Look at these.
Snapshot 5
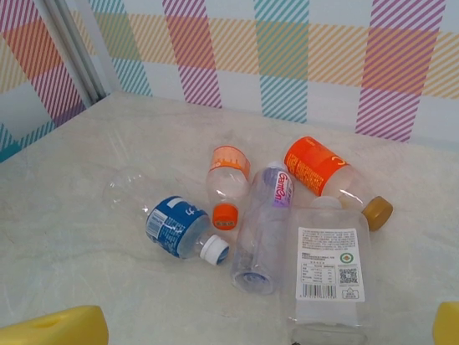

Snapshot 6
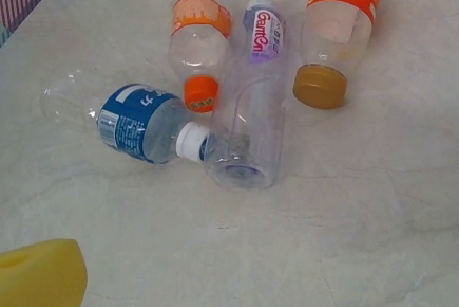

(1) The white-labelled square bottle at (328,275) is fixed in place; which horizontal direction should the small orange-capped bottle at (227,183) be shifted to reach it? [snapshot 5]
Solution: Right
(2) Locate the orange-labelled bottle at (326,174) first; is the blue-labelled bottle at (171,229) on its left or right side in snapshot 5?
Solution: Left
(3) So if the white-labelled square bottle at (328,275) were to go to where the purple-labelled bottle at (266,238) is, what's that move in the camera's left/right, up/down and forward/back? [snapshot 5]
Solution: 5.7 cm left, 3.0 cm up and 4.0 cm forward
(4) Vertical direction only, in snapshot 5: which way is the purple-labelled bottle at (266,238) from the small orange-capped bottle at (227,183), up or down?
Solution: Down
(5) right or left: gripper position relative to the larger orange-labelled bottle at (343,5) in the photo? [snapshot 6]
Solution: Left
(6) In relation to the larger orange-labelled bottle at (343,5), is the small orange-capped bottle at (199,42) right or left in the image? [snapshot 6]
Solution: Left
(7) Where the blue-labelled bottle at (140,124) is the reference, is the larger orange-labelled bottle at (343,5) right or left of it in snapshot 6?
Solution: Right
